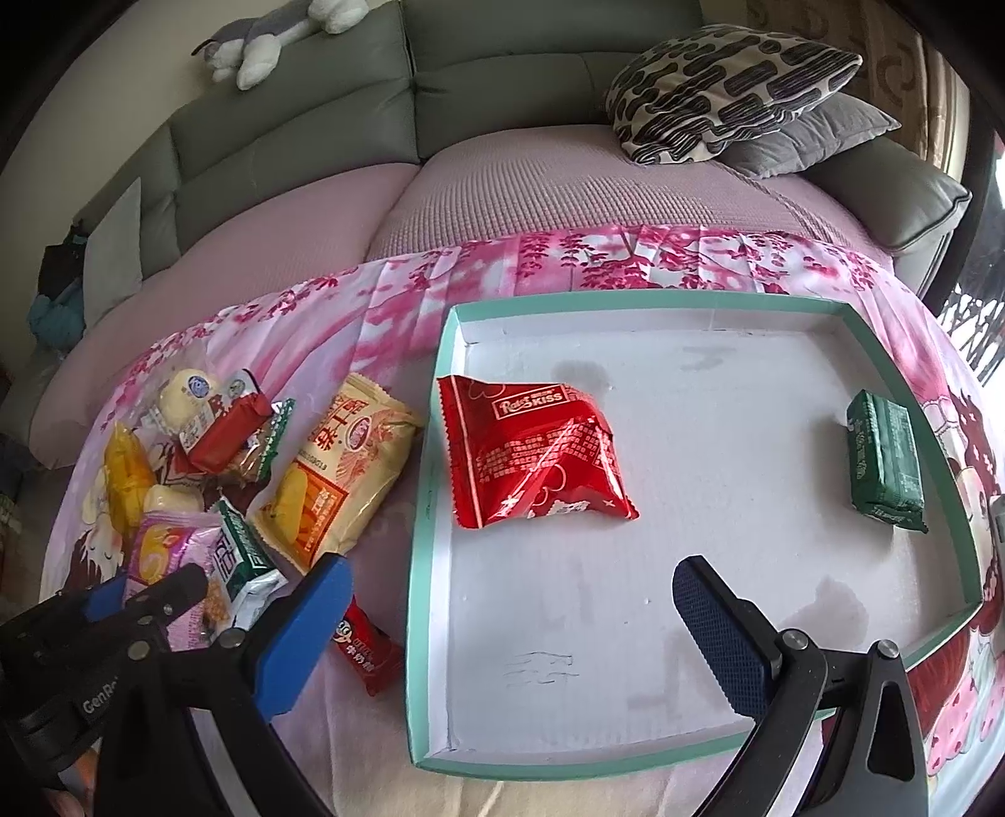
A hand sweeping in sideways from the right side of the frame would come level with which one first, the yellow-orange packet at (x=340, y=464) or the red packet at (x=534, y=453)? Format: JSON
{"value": "the red packet"}
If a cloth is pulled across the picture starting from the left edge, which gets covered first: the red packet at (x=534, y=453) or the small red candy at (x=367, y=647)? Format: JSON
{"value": "the small red candy"}
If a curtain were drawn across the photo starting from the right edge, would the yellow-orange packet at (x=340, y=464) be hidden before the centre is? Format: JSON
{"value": "no"}
